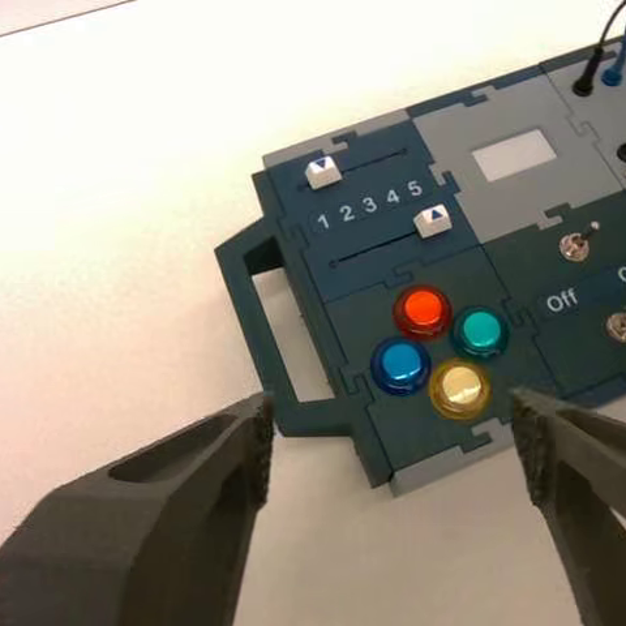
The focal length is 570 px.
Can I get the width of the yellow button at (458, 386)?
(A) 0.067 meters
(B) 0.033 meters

(B) 0.033 meters

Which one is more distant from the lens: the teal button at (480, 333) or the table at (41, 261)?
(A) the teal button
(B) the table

(B) the table

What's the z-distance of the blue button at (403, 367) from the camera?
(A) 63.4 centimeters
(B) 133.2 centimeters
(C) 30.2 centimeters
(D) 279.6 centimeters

(C) 30.2 centimeters

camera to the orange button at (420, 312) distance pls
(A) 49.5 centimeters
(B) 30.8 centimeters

(B) 30.8 centimeters

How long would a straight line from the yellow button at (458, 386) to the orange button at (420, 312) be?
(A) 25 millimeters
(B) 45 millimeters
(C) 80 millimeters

(B) 45 millimeters

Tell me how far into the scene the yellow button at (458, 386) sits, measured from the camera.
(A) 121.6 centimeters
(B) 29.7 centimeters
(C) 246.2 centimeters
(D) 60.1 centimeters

(B) 29.7 centimeters

